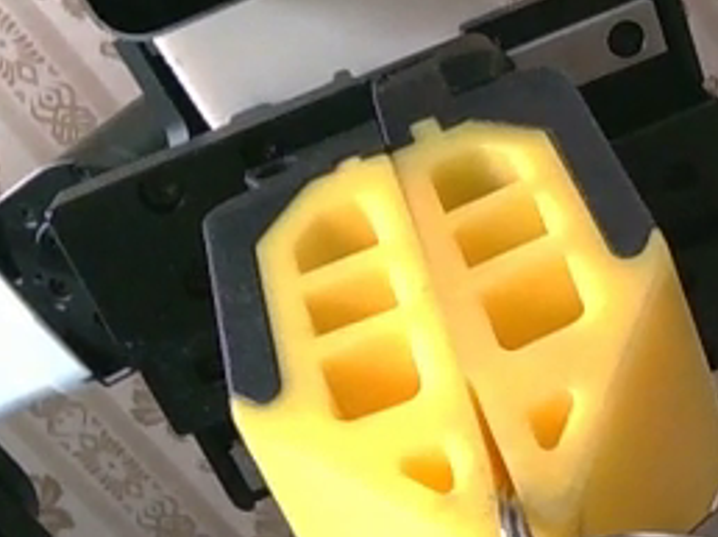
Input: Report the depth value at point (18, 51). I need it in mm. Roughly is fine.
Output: 744
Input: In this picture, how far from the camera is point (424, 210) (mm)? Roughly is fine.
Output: 130
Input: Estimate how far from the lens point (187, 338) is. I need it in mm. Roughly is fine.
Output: 171
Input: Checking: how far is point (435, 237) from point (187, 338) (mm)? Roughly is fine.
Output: 58
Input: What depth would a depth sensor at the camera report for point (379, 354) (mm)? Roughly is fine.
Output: 119
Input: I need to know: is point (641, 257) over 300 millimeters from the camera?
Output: no
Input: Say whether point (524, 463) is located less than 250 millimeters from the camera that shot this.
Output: yes
